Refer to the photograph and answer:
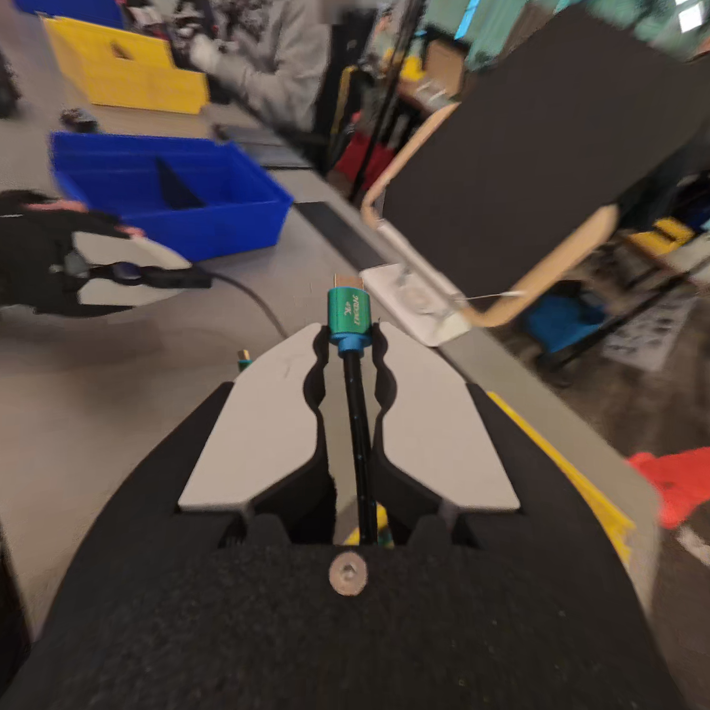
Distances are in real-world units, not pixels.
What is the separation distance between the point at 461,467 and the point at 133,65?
111.4 cm

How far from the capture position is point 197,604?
46mm

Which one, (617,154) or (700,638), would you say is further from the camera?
(700,638)

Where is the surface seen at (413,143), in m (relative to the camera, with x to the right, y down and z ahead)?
(0.101, -0.365, 0.549)

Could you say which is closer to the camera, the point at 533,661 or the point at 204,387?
the point at 533,661

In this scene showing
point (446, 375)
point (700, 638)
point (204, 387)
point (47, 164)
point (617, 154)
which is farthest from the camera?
point (700, 638)

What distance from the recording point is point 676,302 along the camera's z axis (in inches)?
70.01

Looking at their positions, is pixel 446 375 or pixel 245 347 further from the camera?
pixel 245 347

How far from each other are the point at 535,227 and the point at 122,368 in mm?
583

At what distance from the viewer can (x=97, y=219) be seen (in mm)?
299

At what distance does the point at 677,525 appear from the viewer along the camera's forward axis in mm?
1500

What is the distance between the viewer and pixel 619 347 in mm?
2015

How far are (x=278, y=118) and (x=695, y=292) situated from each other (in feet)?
7.29

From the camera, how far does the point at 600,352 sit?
91.13 inches

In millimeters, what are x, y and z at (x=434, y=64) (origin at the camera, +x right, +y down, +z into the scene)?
(592, -2160, 2357)

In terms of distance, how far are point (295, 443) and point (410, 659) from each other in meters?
0.04

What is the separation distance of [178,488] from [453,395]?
7.0cm

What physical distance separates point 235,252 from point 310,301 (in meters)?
0.17

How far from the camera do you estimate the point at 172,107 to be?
33.91 inches

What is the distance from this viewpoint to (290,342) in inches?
4.38

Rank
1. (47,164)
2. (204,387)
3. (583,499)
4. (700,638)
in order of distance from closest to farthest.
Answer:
1. (583,499)
2. (204,387)
3. (47,164)
4. (700,638)

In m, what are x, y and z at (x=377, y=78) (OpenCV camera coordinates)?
(0.190, -2.324, 2.664)

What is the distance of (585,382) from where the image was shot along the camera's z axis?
6.536ft
